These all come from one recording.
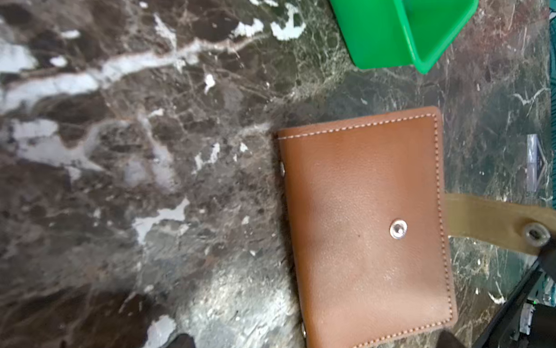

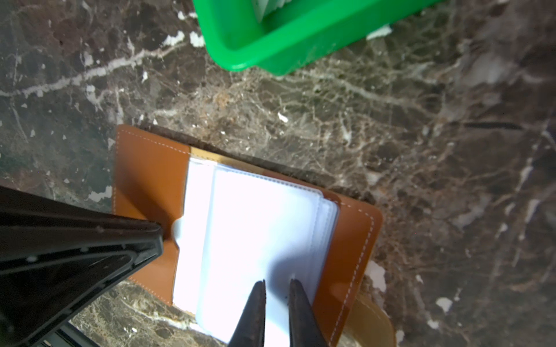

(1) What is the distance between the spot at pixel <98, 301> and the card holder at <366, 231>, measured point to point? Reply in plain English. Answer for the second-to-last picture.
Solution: The distance is about 4.0 in.
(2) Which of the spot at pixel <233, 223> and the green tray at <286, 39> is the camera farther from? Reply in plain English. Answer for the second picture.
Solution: My answer is the spot at pixel <233, 223>.
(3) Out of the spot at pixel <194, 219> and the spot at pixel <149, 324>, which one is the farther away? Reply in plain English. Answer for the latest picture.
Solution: The spot at pixel <149, 324>.
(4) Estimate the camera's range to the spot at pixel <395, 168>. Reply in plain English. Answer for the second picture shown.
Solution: It's roughly 3.3 in from the lens.
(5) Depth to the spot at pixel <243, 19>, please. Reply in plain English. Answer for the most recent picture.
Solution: 3.0 in or so.
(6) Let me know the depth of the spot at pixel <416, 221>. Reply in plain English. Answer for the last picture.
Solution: Close to 3.3 in.
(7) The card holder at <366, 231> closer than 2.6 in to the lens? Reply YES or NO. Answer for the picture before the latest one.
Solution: NO.
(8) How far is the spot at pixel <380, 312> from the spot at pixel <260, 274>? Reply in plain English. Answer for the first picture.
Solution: approx 2.4 in
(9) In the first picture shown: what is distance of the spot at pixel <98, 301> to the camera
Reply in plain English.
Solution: 4.0 in or so.
